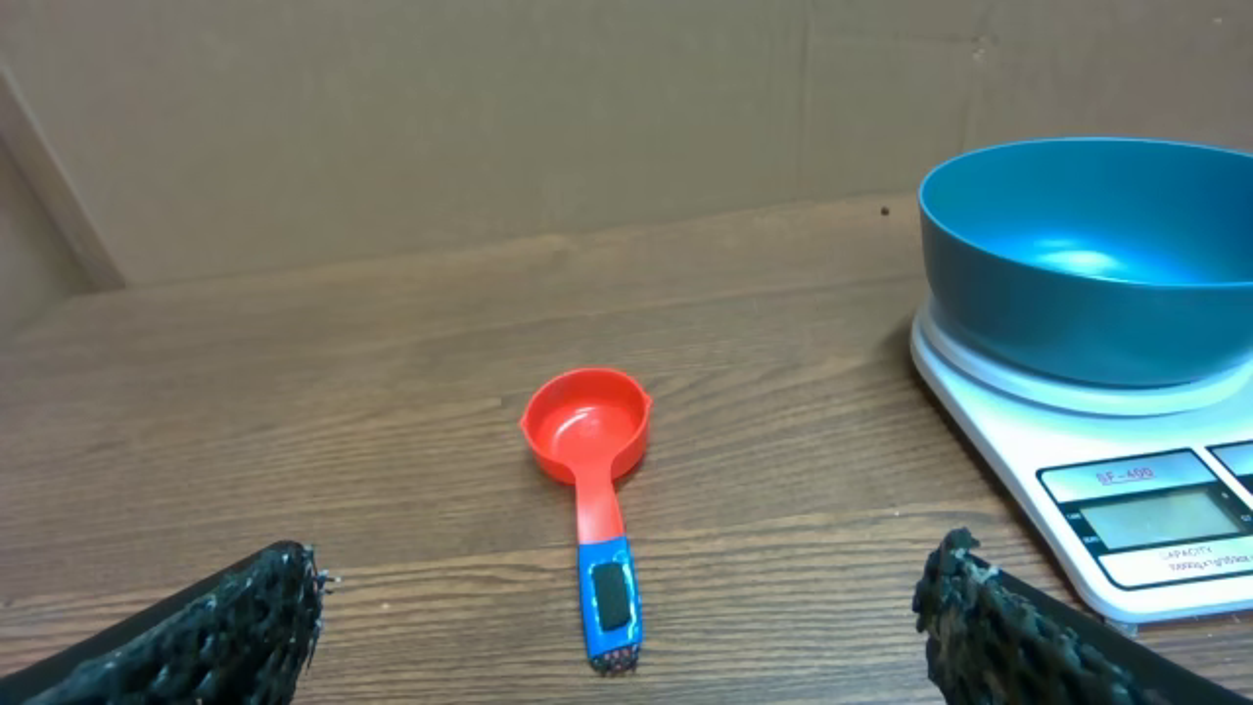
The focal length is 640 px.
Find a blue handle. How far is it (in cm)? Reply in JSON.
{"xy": [607, 564], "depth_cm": 25.8}
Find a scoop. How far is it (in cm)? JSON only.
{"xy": [584, 420], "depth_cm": 34.0}
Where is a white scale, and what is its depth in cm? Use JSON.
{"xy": [1120, 461], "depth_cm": 26.5}
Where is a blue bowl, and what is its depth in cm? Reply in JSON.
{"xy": [1089, 228], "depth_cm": 35.7}
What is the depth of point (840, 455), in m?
0.317
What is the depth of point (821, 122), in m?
0.552
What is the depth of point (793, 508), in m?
0.294
